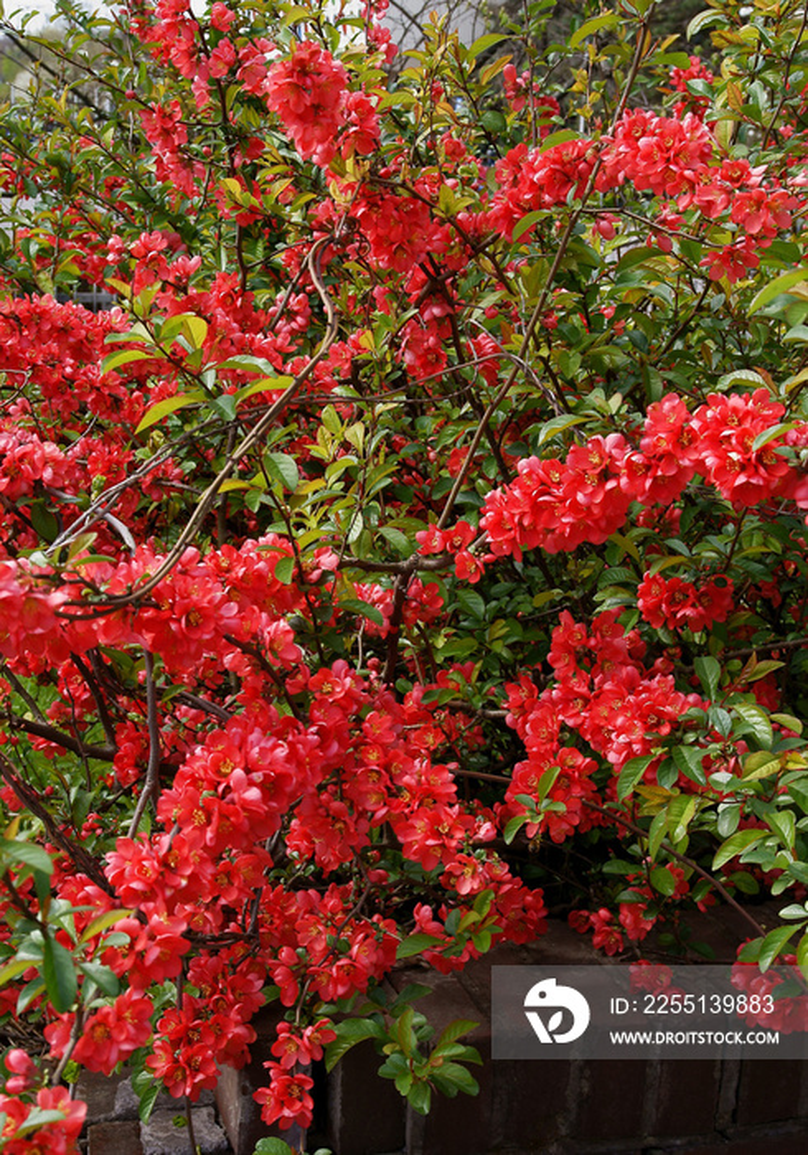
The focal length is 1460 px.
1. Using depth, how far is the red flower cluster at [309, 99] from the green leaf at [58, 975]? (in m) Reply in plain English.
I get 0.696 m.
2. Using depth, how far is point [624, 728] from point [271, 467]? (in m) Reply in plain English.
I get 0.322 m.
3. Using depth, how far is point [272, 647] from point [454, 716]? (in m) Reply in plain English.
I get 0.287 m.
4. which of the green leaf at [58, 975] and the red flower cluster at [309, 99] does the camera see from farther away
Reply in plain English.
The red flower cluster is further away.
